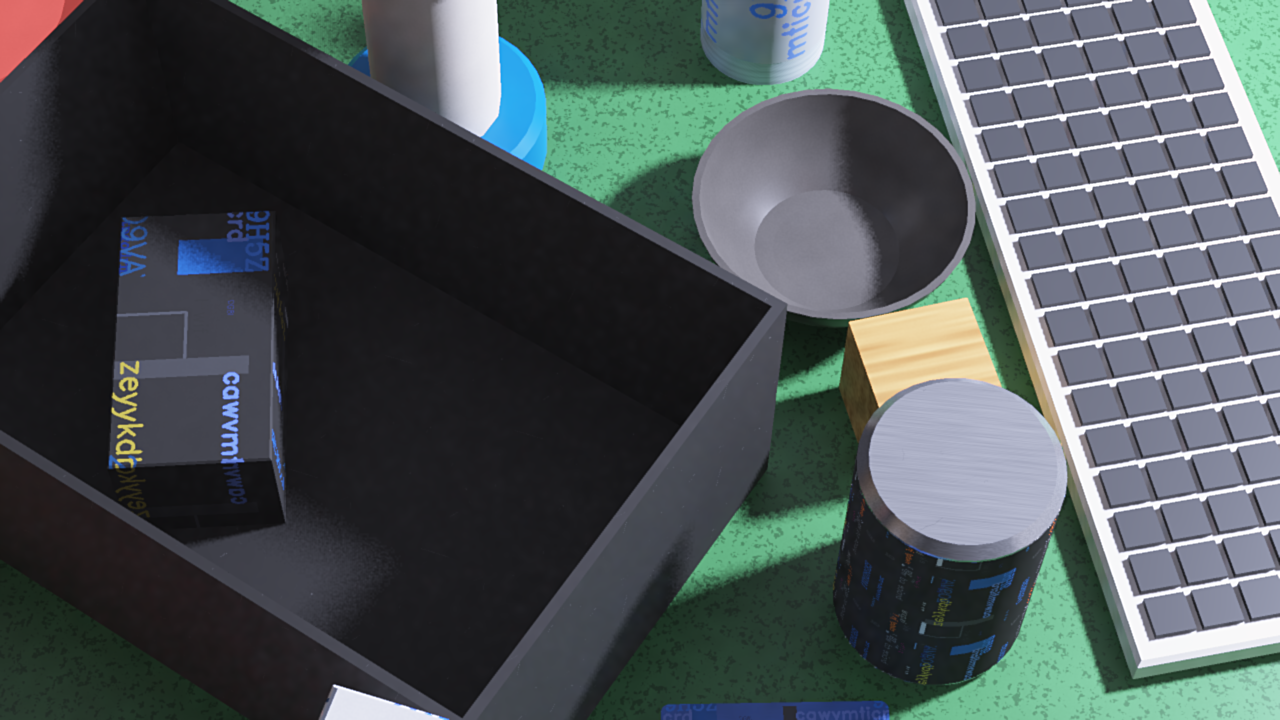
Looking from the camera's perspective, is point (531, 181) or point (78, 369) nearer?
point (531, 181)

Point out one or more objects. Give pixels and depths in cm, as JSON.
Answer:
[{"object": "keyboard", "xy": [1135, 294], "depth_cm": 102.0}, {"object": "box", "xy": [200, 370], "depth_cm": 94.6}]

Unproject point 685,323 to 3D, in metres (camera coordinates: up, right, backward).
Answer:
(0.014, 0.017, -0.931)

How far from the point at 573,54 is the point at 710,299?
9.06 inches

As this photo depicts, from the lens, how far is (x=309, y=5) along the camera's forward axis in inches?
43.80

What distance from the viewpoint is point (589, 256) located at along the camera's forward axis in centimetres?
93.6

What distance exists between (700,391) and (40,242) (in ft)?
0.913

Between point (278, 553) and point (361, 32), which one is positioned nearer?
point (278, 553)

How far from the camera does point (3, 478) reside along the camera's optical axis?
34.63 inches

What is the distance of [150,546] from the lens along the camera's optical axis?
33.07 inches

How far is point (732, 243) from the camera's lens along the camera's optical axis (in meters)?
1.031

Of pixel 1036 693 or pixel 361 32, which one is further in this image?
pixel 361 32

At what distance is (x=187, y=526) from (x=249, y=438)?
5.8 cm

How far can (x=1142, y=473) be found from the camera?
3.197 feet

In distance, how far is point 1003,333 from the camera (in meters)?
1.025

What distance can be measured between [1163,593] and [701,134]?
0.942ft

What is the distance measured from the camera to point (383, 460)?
0.985m

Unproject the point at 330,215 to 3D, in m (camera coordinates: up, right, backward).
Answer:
(0.061, -0.130, -1.036)
